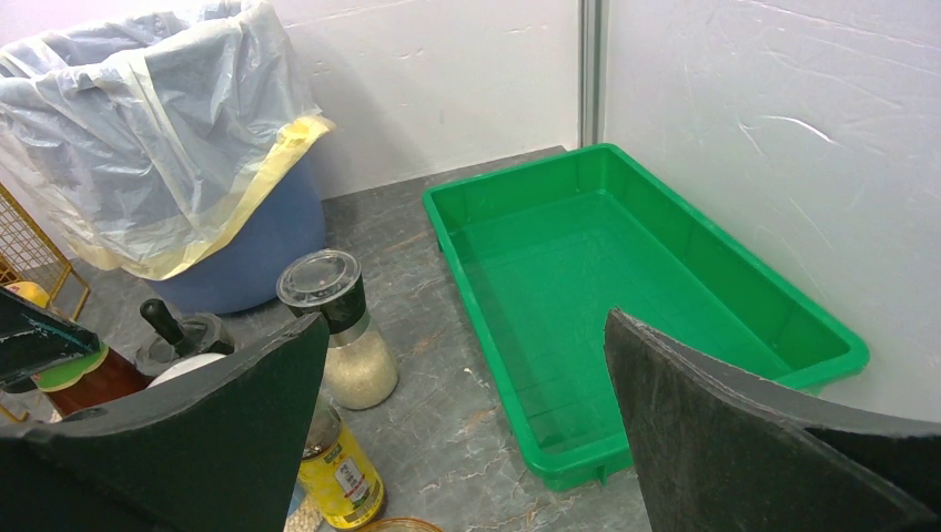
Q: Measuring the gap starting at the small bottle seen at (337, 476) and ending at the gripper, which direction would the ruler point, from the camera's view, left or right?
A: right
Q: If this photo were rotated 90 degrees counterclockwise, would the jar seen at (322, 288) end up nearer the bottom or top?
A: bottom
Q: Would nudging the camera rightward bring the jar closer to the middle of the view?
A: no
